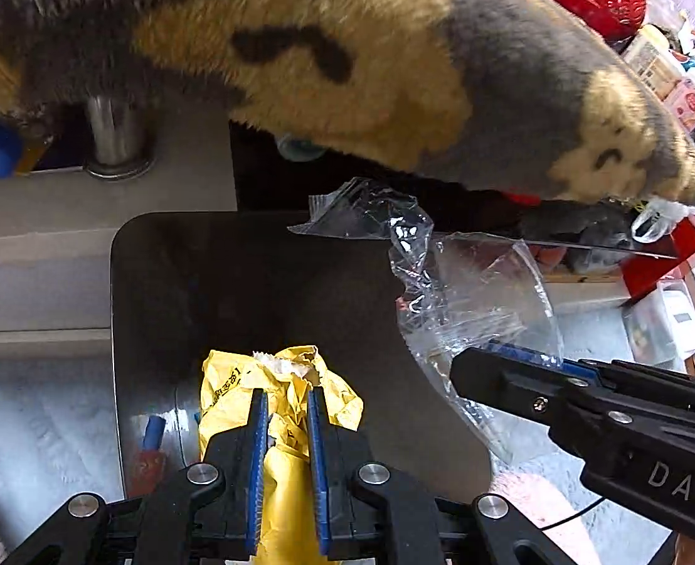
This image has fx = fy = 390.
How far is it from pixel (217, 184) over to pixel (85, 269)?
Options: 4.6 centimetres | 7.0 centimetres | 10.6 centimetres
10.6 centimetres

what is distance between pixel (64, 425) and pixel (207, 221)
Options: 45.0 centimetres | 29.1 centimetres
29.1 centimetres

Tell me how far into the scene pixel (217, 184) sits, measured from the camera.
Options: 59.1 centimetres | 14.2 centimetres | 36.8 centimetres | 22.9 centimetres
22.9 centimetres

